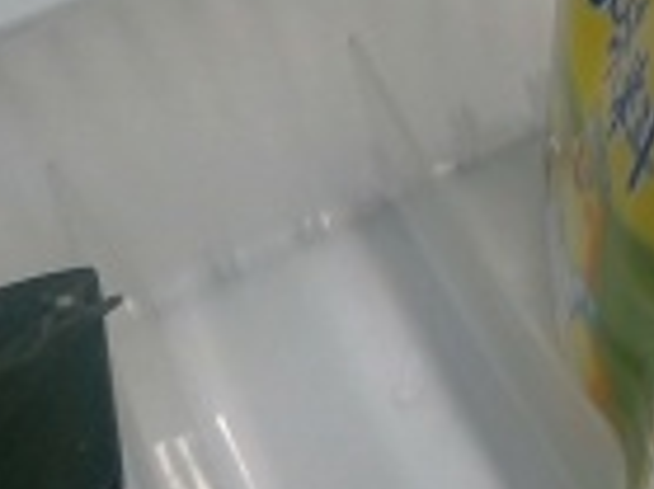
Estimate how far from the lens the divider at (463, 265) is. No need to be exact. Answer: 0.27 m
Estimate how far from the lens the point at (261, 44) is. No need to be exact. Answer: 0.25 m
Estimate how far from the lens the point at (16, 425) is. No need to be exact. Answer: 0.08 m
Estimate how far from the lens the point at (218, 7) is. No need to be exact. Answer: 0.24 m
